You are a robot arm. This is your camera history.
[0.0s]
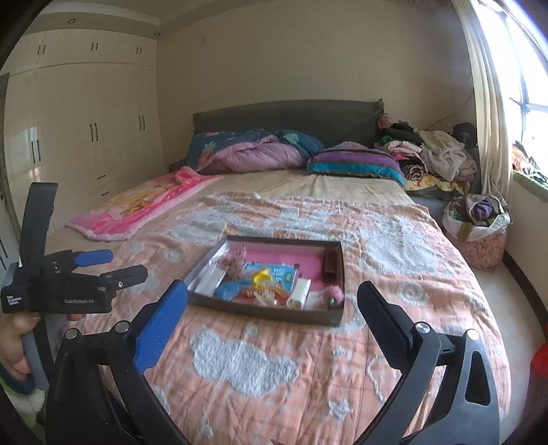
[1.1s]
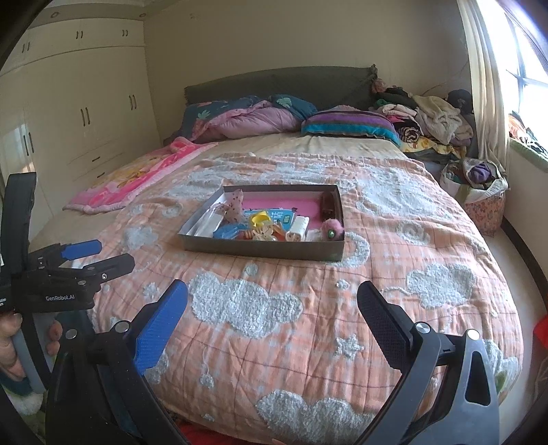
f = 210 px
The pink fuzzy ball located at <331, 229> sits 0.33 m from the camera.
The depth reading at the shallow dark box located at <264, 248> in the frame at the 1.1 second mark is 0.34 m.
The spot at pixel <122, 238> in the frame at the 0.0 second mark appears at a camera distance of 0.64 m.
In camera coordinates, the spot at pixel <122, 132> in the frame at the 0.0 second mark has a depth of 1.94 m.
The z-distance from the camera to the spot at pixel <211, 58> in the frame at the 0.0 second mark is 1.98 m.
